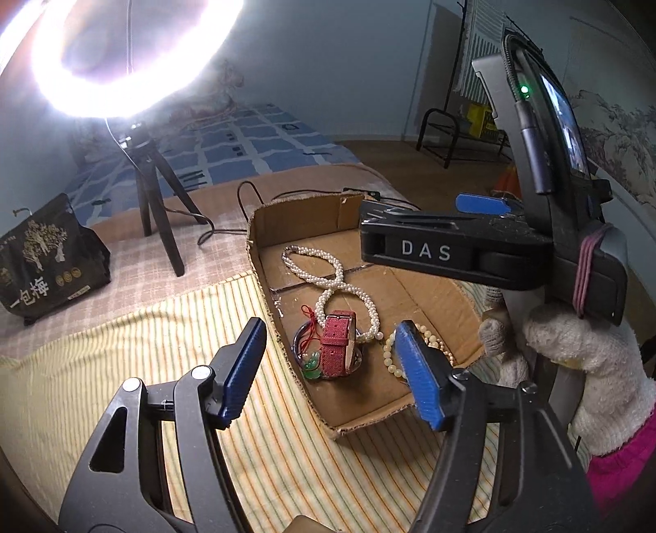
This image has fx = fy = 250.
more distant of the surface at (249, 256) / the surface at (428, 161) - the surface at (428, 161)
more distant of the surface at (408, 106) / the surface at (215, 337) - the surface at (408, 106)
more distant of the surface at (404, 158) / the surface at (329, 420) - the surface at (404, 158)
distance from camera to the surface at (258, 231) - 32 cm
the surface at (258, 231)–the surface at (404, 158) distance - 156 cm
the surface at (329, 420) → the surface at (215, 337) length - 14 cm
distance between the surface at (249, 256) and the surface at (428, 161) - 174 cm
